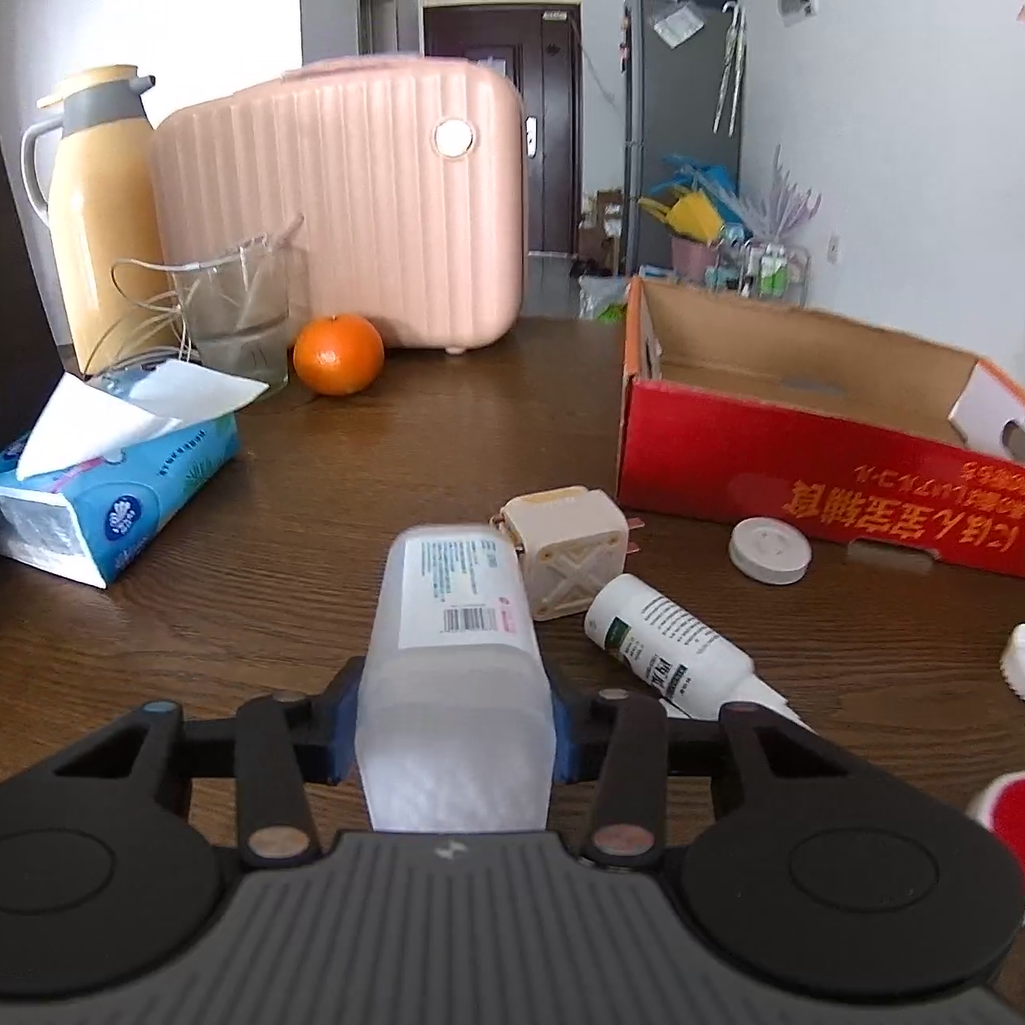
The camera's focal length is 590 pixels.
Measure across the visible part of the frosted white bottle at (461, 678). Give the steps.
Actual span ~ 3.6 cm
Edge pixels: (362, 678), (546, 678)
Apparent span = 546 - 362 = 184 px
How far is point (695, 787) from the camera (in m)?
0.164
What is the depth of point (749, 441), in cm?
24.2
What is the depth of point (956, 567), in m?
0.237
